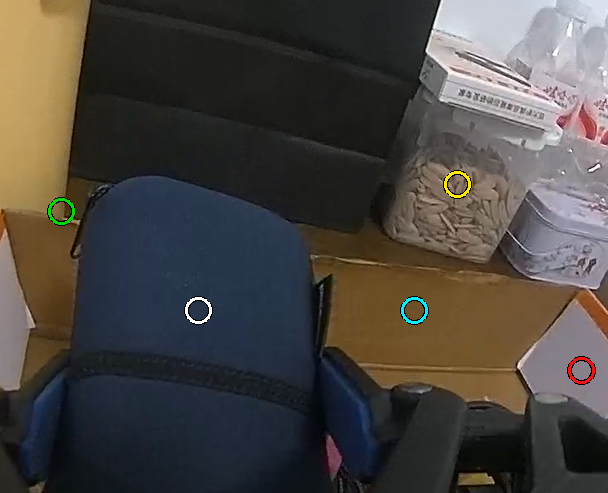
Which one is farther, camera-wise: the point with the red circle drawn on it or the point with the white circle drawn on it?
the point with the red circle drawn on it
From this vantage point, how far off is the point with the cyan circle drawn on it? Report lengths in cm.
~33 cm
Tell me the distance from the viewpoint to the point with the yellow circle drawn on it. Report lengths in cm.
~46 cm
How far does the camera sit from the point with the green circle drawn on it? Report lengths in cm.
~36 cm
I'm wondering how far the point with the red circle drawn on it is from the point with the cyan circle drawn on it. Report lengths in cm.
~11 cm
